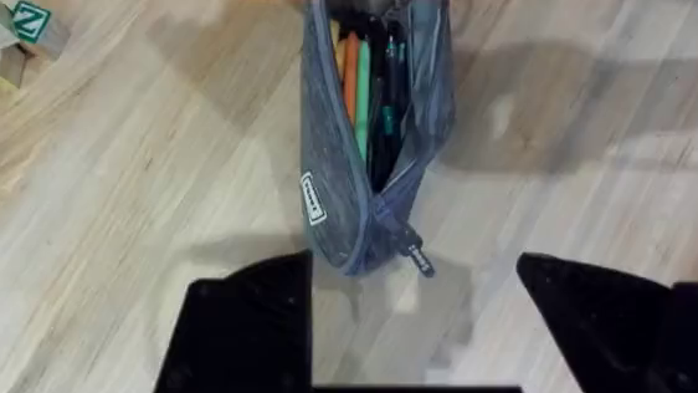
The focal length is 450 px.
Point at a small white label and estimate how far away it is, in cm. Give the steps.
Pixel: (316, 214)
Opposite edges: (302, 176), (320, 223)
Apparent span = √((320 − 302)² + (223 − 176)²) = 50 px
Actual span ≈ 3.8 cm
Distance = focal length × actual span ÷ apparent span = 450 × 3.8 ÷ 50 = 34.2 cm
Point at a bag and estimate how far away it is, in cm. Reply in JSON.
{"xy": [360, 230], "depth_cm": 29.3}
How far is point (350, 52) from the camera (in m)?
0.36
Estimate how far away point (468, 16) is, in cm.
40.8
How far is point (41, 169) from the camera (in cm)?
37.5
